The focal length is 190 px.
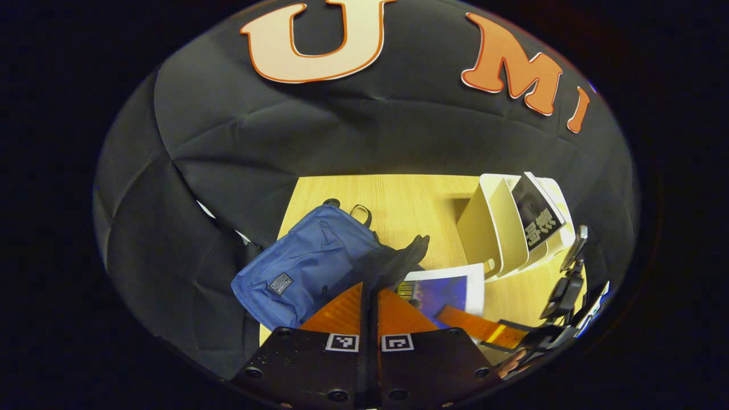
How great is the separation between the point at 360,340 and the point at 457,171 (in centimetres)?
64.0

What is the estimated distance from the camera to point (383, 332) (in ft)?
0.238

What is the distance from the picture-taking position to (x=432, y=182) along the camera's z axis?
0.586 m

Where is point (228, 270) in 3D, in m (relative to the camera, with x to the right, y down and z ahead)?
(-0.492, 0.252, 0.492)

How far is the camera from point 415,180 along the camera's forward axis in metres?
0.593

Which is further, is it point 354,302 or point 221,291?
point 221,291

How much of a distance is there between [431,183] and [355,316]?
0.573 meters

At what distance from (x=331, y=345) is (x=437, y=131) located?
51.3 centimetres

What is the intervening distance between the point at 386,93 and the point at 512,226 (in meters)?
0.449

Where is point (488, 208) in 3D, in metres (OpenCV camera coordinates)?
(0.268, -0.004, 0.325)

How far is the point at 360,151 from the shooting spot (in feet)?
1.639

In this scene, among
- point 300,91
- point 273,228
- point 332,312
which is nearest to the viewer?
point 332,312

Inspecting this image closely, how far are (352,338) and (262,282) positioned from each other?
24.8cm

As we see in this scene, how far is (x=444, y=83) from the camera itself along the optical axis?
277 millimetres

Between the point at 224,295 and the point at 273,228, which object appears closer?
the point at 224,295

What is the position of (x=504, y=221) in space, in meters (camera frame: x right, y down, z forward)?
(0.353, 0.035, 0.358)

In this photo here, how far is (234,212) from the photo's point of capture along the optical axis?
0.561 m

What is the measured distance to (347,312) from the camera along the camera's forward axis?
0.094m

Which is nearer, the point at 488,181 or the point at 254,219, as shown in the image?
the point at 488,181

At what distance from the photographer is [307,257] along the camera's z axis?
0.908 feet

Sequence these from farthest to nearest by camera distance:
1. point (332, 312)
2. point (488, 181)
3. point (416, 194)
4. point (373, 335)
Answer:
point (416, 194), point (488, 181), point (332, 312), point (373, 335)

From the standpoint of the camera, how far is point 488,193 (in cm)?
39.9

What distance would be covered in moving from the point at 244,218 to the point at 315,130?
0.475 metres
